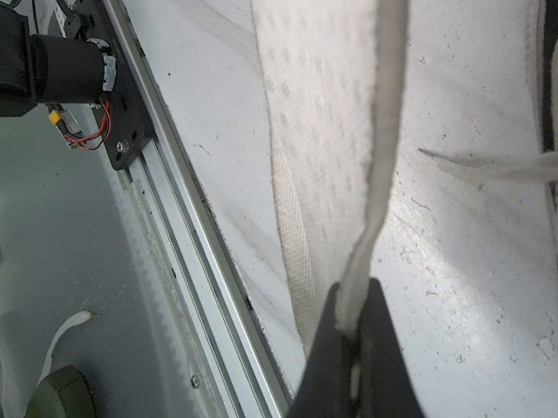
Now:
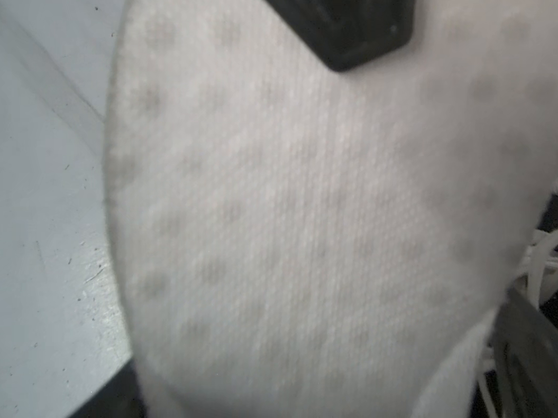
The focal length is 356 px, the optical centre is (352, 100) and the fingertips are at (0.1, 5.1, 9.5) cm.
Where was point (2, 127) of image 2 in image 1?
[190, 54]
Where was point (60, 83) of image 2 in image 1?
[205, 9]
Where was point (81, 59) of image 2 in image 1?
out of view
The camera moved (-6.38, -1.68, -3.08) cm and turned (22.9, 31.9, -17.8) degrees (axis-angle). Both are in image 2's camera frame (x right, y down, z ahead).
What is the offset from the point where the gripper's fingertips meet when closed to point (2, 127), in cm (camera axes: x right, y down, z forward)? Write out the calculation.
Match in image 1: (190, 54)
Lens distortion: small
Without the rotation = (190, 54) rotated by (-22.9, -31.9, 17.8) degrees = (-161, 95)
Parallax in x = -161 - 2 = -163 px
Pixels from centre = -161 - 352 = -513 px
Depth = (focal length × move right - pixels from centre × move ahead) / parallax = (356 × (-6.38) - (-513) × (-3.08)) / (-163) = (-2271.28 - 1580.04) / (-163) = -3851.32 / (-163) = 23.6 cm
Right of the camera = (x - centre x) × depth / focal length = (2 - 352) × 23.6 / 356 = -23.2 cm
Down from the camera = (y - centre y) × depth / focal length = (127 - 100) × 23.6 / 356 = 1.8 cm
From the fingertips = (right, down, depth) - fingertips = (-23.2, 1.8, 23.6) - (0.1, 5.1, 9.5) = (-23.3, -3.3, 14.1) cm
Between the fingers? no
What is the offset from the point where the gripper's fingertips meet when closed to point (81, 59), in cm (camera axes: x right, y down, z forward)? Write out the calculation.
Match in image 1: out of view, so can't triangulate
Depth ≈ 26.0 cm
Right of the camera ≈ -19.8 cm
Down from the camera ≈ -2.8 cm
From the fingertips = (right, down, depth) - fingertips = (-19.8, -2.8, 26.0) - (0.1, 5.1, 9.5) = (-19.9, -7.9, 16.5) cm
Between the fingers? no
